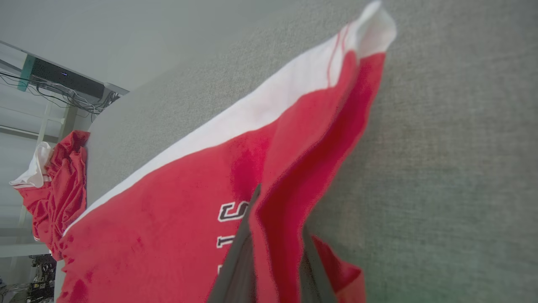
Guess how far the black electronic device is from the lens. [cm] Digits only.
128.5
